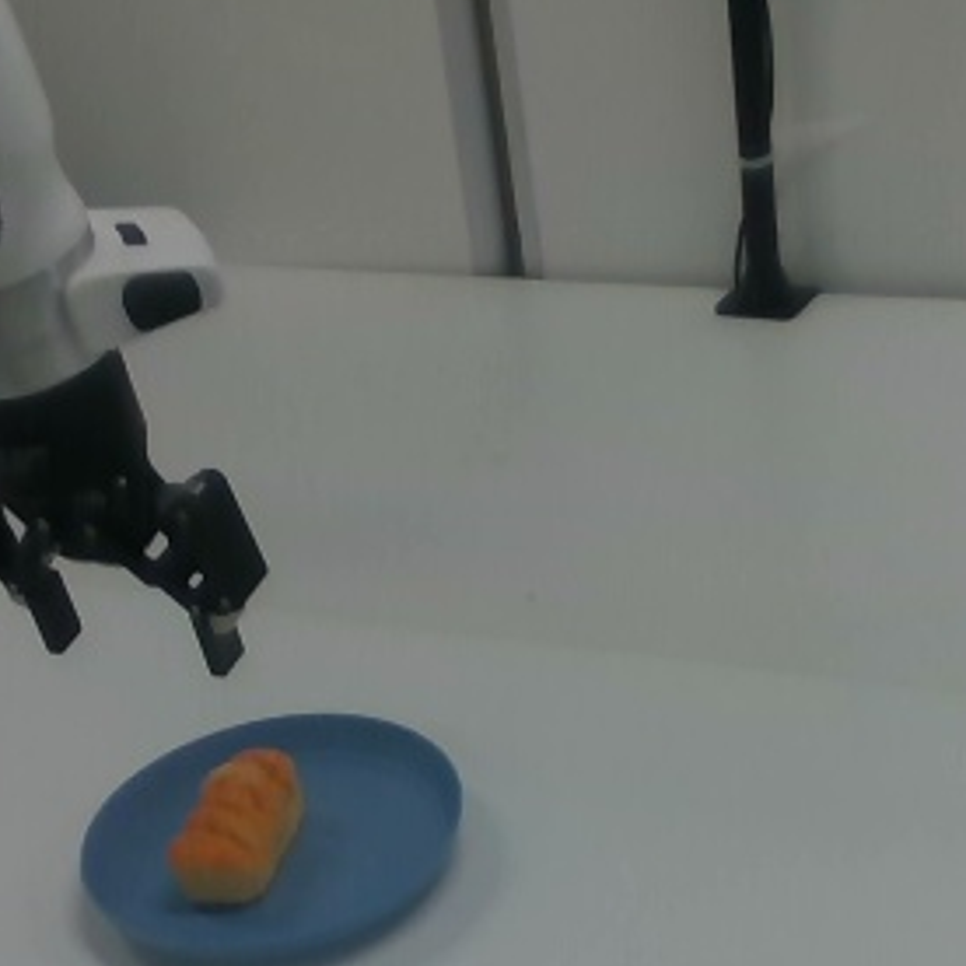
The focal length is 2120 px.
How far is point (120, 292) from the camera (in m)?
0.87
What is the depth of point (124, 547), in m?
0.94
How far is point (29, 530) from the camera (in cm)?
95.3
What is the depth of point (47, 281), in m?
0.85
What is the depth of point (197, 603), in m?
0.95
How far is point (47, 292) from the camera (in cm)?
85.0
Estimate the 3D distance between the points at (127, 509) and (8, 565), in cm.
9.7
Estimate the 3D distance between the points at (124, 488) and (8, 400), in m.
0.06
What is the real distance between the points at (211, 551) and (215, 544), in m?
0.004
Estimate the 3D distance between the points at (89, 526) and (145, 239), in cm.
12.9
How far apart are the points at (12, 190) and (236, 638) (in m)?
0.24
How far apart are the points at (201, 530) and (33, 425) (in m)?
0.08
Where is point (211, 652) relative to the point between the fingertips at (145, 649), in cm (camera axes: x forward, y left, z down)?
-3.6, -3.7, 0.3
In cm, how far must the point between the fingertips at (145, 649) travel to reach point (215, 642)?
5.3
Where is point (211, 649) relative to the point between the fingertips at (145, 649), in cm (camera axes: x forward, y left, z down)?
-3.7, -3.8, 0.2
